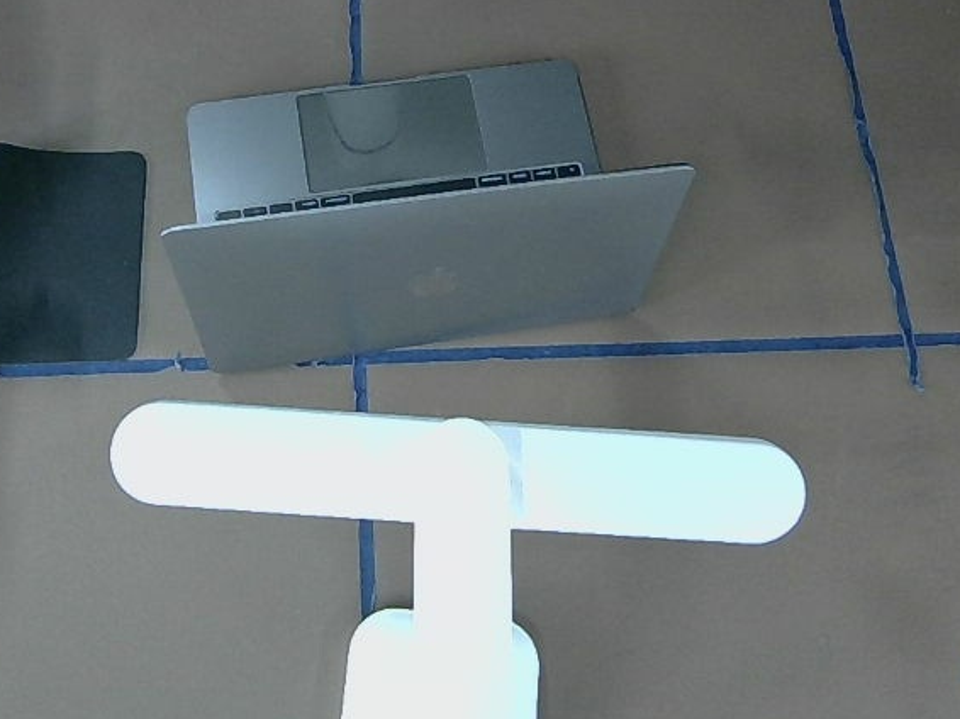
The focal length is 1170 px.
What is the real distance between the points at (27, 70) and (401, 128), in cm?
29.8
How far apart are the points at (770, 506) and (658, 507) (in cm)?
4.4
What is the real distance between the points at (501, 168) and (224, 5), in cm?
26.9
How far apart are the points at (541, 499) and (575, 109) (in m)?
0.500
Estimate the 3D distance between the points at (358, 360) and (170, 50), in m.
0.299
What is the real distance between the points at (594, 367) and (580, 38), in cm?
27.8
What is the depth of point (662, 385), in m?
0.839
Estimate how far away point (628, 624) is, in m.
0.770
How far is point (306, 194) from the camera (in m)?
0.879
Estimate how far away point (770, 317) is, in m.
0.857
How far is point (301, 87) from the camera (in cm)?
92.2
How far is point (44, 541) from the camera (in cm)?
77.7
